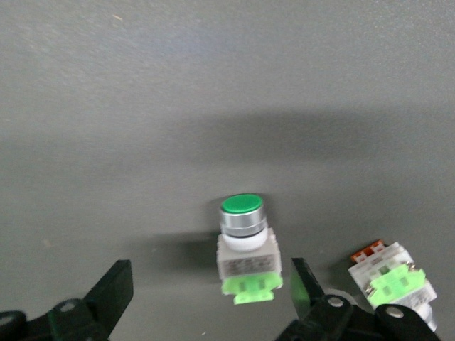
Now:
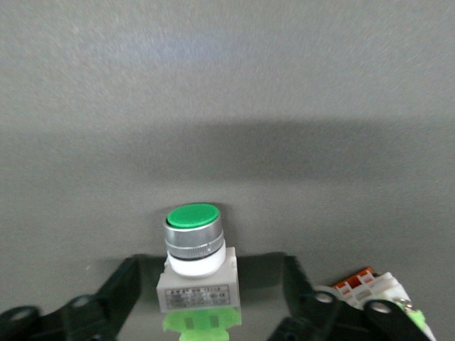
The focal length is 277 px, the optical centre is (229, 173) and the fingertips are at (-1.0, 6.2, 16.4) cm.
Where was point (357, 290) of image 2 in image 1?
[371, 258]
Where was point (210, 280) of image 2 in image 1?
[257, 252]
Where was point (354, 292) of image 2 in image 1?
[369, 259]
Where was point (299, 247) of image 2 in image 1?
[323, 225]
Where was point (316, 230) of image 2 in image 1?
[336, 211]
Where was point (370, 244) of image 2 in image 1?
[380, 220]
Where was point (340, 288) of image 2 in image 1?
[357, 257]
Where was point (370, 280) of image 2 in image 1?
[381, 249]
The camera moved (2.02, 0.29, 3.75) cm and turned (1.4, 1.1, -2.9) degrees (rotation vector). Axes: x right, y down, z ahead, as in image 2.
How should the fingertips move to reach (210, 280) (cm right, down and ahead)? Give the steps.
Match in image 1: (257, 252)
Lens distortion: small
With the camera's turn undone = (257, 252) rotated by (-1.4, -1.1, 2.9) degrees = (248, 260)
Disparity in x = 248 − 210 = 38 px
Pixels from centre = 248 − 229 = 19 px
Depth = (focal length × move right − pixels from centre × move ahead) ÷ disparity = (277 × 2.02 − 19 × 3.75) ÷ 38 = (559.54 − 71.25) ÷ 38 = 488.29 ÷ 38 = 12.8 cm
Right of the camera = (x − centre x) × depth ÷ focal length = (210 − 229) × 12.8 ÷ 277 = -0.9 cm
Down from the camera = (y − centre y) × depth ÷ focal length = (280 − 173) × 12.8 ÷ 277 = 4.9 cm
From the fingertips = (right, down, depth) − fingertips = (-0.9, 4.9, 12.8) − (-1.0, 6.2, 16.4) = (0.1, -1.3, -3.6) cm
Between the fingers? maybe
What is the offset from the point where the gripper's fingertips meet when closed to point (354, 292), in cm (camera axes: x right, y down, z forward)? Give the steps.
Match in image 1: (369, 259)
Lens distortion: small
With the camera's turn undone = (369, 259) rotated by (-1.4, -1.1, 2.9) degrees = (359, 272)
Disparity in y = 272 − 292 = -20 px
Pixels from centre = 272 − 173 = 99 px
Depth = (focal length × move down − pixels from centre × move ahead) ÷ disparity = (277 × 0.29 − 99 × 3.75) ÷ (-20) = (80.33 − 371.25) ÷ (-20) = -290.92 ÷ (-20) = 14.5 cm
Right of the camera ≈ 6.7 cm
Down from the camera ≈ 6.4 cm
From the fingertips = (right, down, depth) − fingertips = (6.7, 6.4, 14.5) − (-1.0, 6.2, 16.4) = (7.7, 0.2, -1.9) cm
Between the fingers? no
